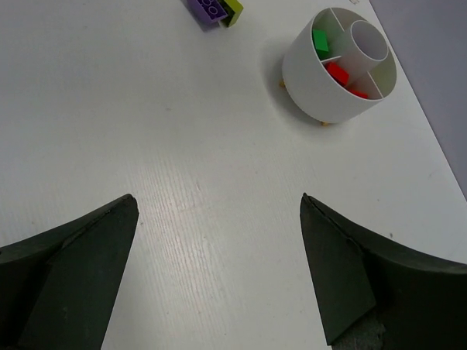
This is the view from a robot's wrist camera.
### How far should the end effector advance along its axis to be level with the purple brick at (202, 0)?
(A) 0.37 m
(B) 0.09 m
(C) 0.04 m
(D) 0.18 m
(A) 0.37 m

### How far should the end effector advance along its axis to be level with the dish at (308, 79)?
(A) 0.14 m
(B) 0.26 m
(B) 0.26 m

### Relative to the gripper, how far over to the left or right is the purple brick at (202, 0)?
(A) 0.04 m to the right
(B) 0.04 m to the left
(B) 0.04 m to the left

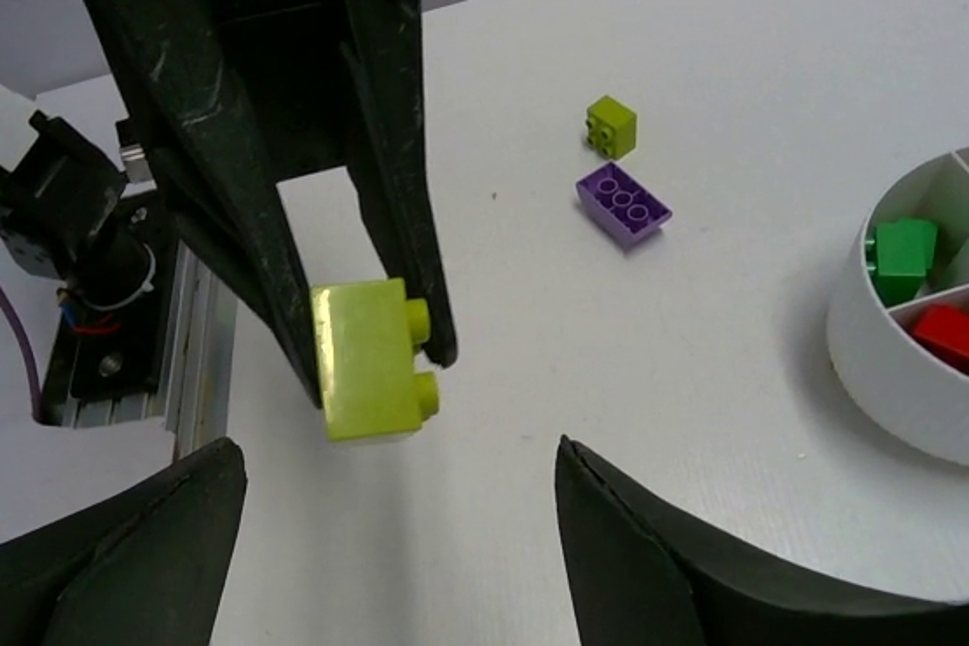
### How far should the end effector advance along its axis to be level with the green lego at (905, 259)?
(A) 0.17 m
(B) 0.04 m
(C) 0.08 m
(A) 0.17 m

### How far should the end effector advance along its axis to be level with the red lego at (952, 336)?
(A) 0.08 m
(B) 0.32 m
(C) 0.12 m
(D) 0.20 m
(C) 0.12 m

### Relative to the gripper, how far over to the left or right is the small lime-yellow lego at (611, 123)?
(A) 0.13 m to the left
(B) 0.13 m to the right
(B) 0.13 m to the right

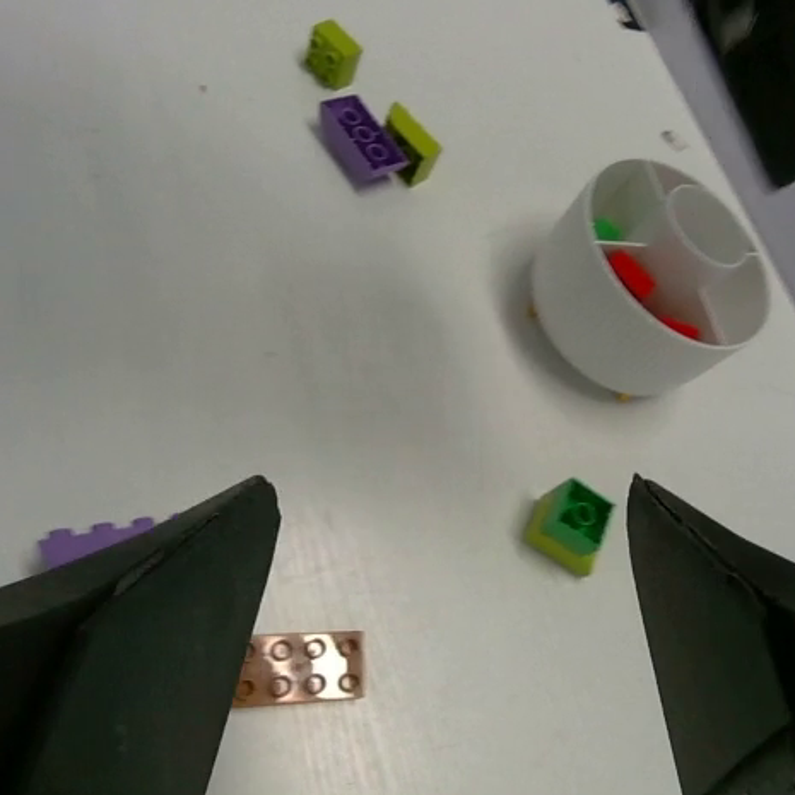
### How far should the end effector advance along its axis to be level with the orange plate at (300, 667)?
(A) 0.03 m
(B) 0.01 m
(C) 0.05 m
(A) 0.03 m

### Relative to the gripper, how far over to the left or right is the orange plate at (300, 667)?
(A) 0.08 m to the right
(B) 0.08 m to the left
(B) 0.08 m to the left

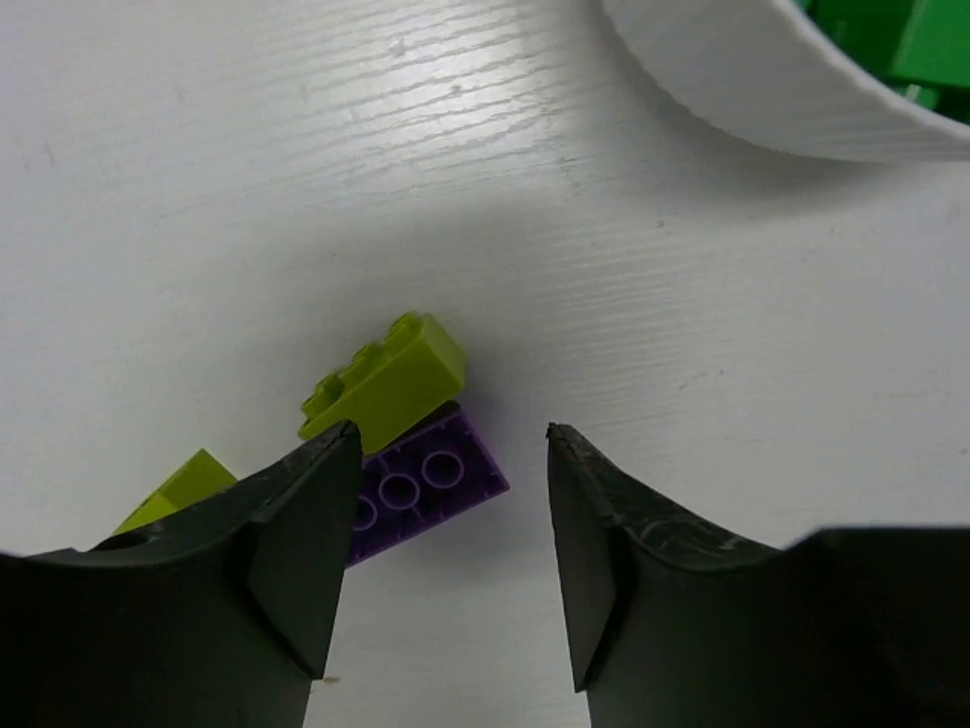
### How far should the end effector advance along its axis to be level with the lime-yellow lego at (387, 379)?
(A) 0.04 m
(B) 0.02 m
(B) 0.02 m

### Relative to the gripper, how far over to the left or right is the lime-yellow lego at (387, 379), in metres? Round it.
0.02 m to the left

